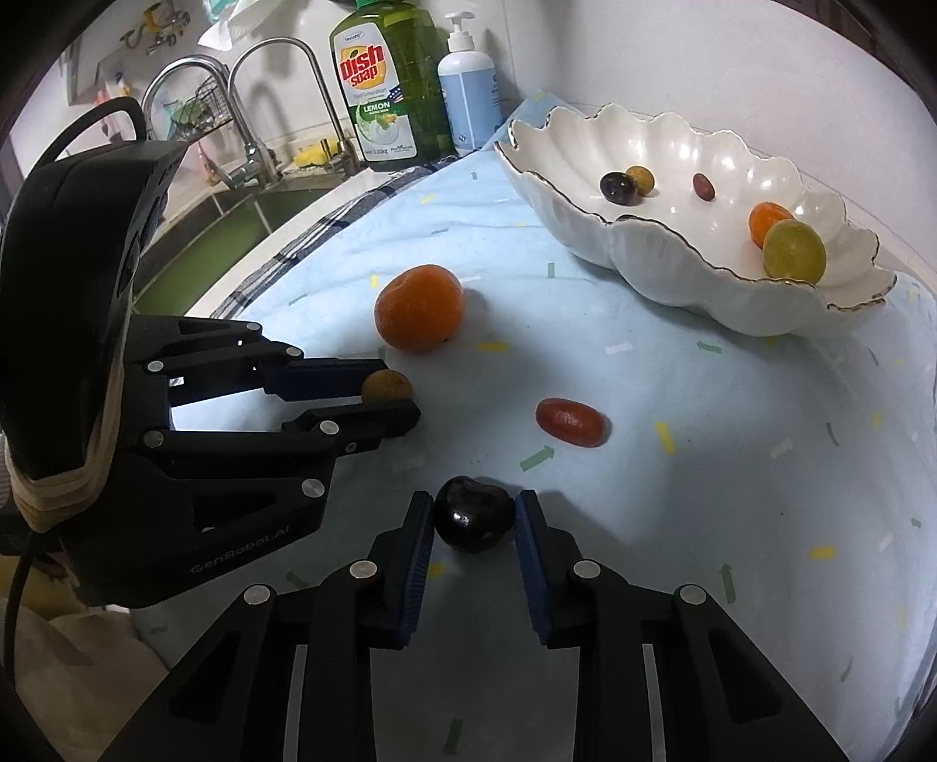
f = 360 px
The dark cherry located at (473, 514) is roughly 3 cm across.
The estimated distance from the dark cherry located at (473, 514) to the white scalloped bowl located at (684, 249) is 12 cm.
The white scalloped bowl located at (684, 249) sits 10 cm from the camera.
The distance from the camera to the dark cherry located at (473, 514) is 11 cm.
